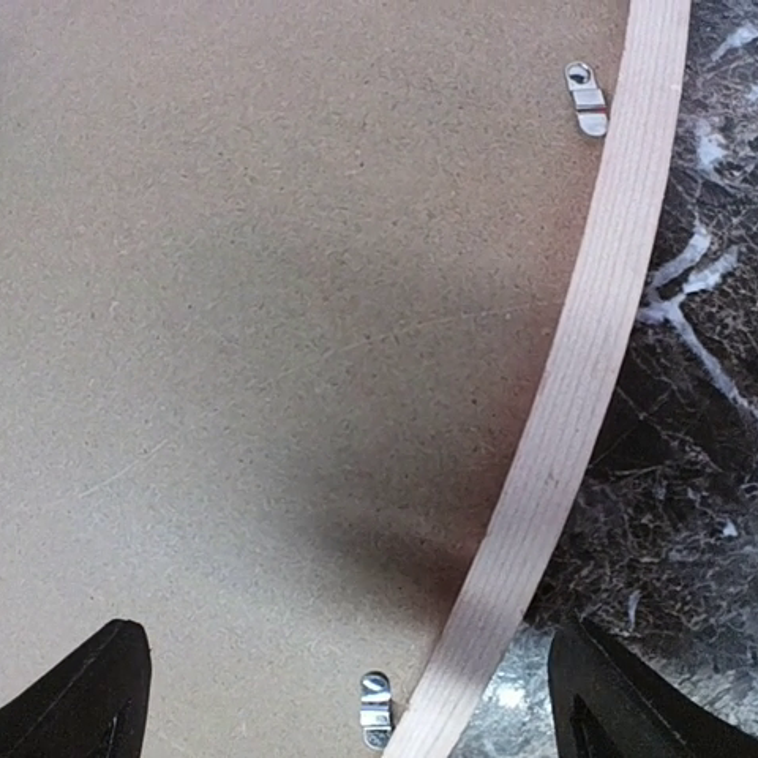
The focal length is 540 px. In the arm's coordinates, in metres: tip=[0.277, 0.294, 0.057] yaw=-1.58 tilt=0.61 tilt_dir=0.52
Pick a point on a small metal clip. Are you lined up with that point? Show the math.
Small metal clip: pixel (591, 106)
Where the gripper would land if it went straight down: (397, 599)
Offset right in the picture ≈ 0.053 m
Offset up in the picture ≈ 0.120 m
Picture right, in the arm's axes = (cos(yaw), sin(yaw)) = (cos(-1.58), sin(-1.58)) = (-0.009, -1.000)
Picture up, in the arm's axes = (-sin(yaw), cos(yaw)) = (1.000, -0.009)
Move = offset right × picture right + offset up × picture up = 0.053 × (-0.009, -1.000) + 0.120 × (1.000, -0.009) = (0.120, -0.054) m
New position = tip + move = (0.277, 0.294) + (0.120, -0.054) = (0.397, 0.240) m
Distance to move = √(0.120² + (-0.054)²) = 0.132 m
Lined up (within 0.02 m)? 0.132 ≥ 0.02, so no
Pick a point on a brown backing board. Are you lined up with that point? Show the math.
Brown backing board: pixel (229, 261)
Where the gripper would land if it went straight down: (397, 599)
Offset right in the picture ≈ -0.046 m
Offset up in the picture ≈ 0.089 m
Picture right, in the arm's axes = (cos(yaw), sin(yaw)) = (cos(-1.58), sin(-1.58)) = (-0.009, -1.000)
Picture up, in the arm's axes = (-sin(yaw), cos(yaw)) = (1.000, -0.009)
Move = offset right × picture right + offset up × picture up = -0.046 × (-0.009, -1.000) + 0.089 × (1.000, -0.009) = (0.089, 0.045) m
New position = tip + move = (0.277, 0.294) + (0.089, 0.045) = (0.366, 0.339) m
Distance to move = √(0.089² + 0.045²) = 0.100 m
Lined up (within 0.02 m)? 0.100 ≥ 0.02, so no
